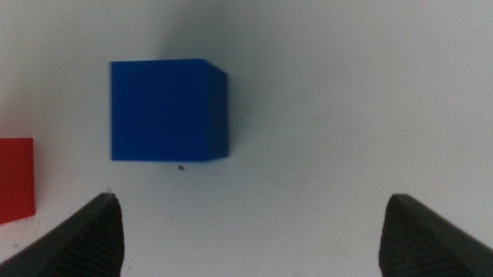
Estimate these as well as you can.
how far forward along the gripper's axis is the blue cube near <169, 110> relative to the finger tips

Still 9.2 centimeters.

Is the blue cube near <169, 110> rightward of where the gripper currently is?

no

